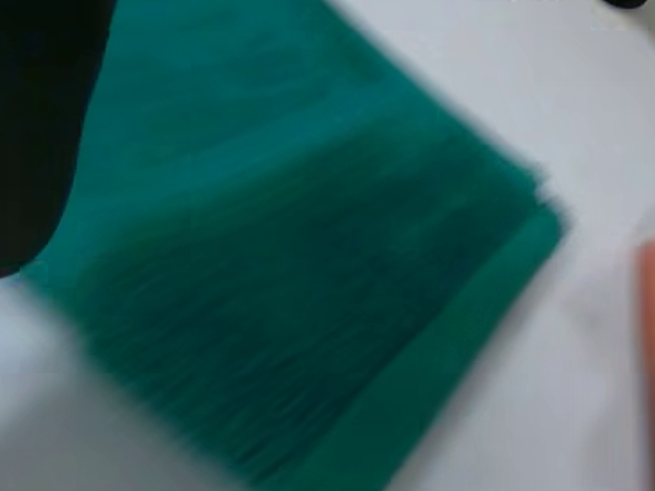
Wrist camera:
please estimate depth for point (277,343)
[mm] 191
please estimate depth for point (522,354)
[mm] 234
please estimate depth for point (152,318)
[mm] 180
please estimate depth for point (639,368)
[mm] 257
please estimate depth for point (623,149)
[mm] 380
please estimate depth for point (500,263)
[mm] 256
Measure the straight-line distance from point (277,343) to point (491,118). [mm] 184
